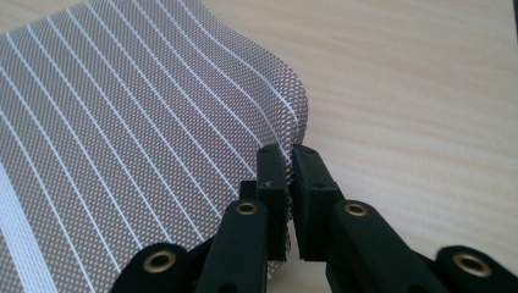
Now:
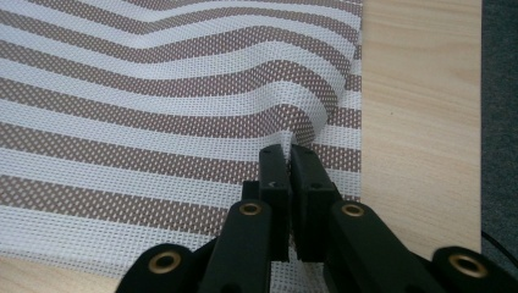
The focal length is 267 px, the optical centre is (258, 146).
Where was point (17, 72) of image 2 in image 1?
out of view
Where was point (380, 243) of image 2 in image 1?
on the gripper
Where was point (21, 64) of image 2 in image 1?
out of view
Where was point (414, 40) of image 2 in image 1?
out of view
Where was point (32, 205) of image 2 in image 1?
out of view
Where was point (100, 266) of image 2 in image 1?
out of view
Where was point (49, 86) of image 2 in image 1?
out of view
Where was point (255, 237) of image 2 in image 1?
on the gripper
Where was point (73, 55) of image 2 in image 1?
out of view
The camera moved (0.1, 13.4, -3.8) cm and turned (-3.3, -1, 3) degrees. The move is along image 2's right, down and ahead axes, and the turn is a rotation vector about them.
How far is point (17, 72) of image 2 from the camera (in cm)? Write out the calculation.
In image 1: out of view, so can't triangulate
Depth ≈ 15.9 cm
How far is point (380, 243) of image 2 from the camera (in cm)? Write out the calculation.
In image 1: it moves with the camera, so can't triangulate
Depth ≈ 5.7 cm
